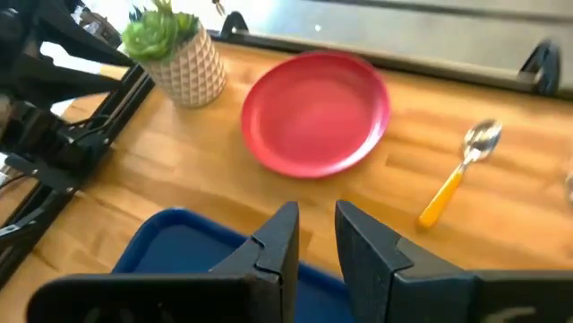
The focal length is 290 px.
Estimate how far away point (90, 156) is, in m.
0.552
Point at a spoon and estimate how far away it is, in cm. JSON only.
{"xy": [482, 135], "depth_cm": 42.4}
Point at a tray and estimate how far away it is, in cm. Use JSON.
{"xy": [180, 243], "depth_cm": 46.1}
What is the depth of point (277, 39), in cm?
61.2
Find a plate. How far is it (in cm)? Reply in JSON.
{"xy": [315, 116], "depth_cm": 51.7}
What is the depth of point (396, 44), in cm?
167.5
